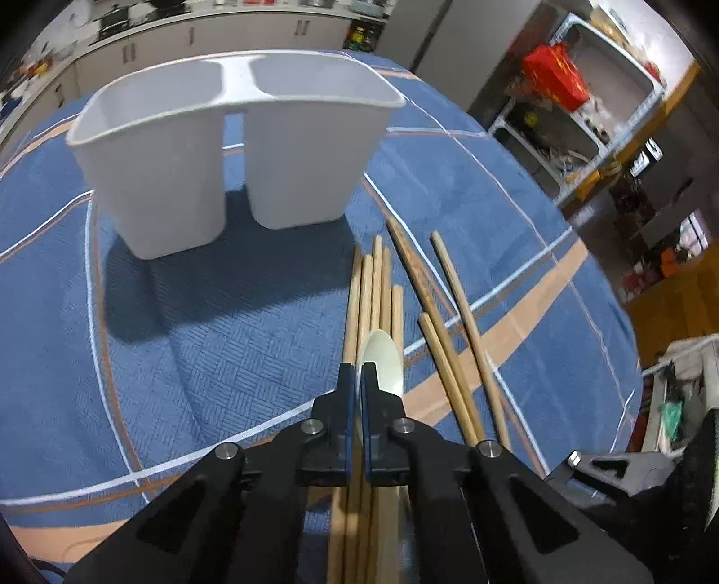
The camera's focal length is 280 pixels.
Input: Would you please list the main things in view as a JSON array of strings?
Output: ["white two-compartment holder", "wooden sticks", "pale spoon", "blue tablecloth", "black gripper", "metal shelf", "red bag", "kitchen cabinets"]
Input: Estimate the distance that separates the white two-compartment holder seen at 294,153 and the tablecloth seen at 179,341. In centimeters, please. Just the number.
Output: 10.8
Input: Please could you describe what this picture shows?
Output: A black gripper is positioned over a pale spoon and several wooden sticks, with a white two-compartment holder nearby and a kitchen in the background.
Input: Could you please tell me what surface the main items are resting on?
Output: A table with a blue patterned tablecloth
Input: How far is the white two-compartment holder seen at 294,153 from me, looking through this camera (centimeters)? Just the number.
Output: 11.2
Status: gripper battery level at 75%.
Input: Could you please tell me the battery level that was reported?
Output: The reported gripper battery level is 75%.
